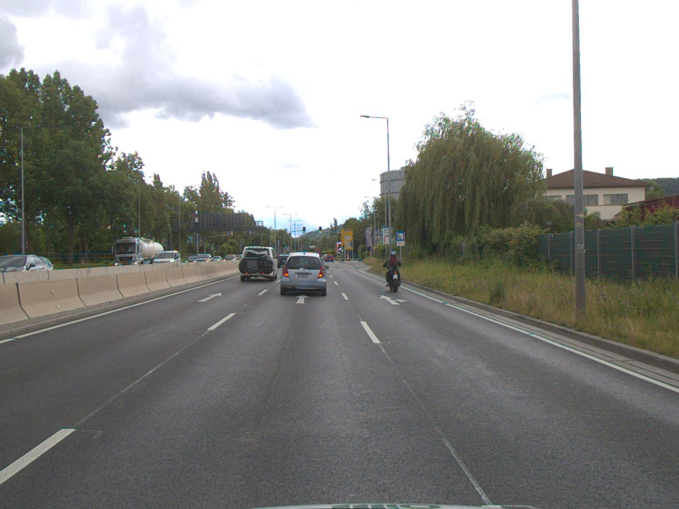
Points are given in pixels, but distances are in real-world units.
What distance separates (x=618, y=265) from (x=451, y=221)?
30590 millimetres

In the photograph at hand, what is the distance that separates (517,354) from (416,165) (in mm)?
47723

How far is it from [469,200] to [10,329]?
4164cm

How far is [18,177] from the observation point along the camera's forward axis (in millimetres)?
59624

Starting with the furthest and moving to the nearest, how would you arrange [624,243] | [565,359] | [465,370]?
1. [624,243]
2. [565,359]
3. [465,370]

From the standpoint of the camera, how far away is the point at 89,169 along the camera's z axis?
63.1 m

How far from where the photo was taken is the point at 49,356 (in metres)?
10.1

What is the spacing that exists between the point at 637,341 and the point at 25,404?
29.8 ft

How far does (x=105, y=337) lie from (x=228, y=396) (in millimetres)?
6114

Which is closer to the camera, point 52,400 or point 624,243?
point 52,400

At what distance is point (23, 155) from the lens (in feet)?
205

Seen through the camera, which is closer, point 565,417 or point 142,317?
point 565,417

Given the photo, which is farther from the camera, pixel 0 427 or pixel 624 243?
pixel 624 243

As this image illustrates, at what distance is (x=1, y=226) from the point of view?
74.6 metres

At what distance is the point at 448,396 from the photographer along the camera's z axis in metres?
7.45

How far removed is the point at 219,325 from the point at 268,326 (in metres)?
1.07

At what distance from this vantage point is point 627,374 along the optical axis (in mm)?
9020

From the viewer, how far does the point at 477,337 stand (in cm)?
1309

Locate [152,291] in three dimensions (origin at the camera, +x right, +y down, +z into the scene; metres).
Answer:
(-6.81, 1.29, 25.06)

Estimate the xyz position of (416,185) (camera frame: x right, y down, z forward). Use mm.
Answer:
(6321, -5402, 56336)

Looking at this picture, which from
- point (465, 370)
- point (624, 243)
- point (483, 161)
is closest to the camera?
point (465, 370)

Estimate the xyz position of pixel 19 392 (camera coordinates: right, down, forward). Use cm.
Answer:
(-346, 143, 749)

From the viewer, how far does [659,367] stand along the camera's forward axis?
31.5ft
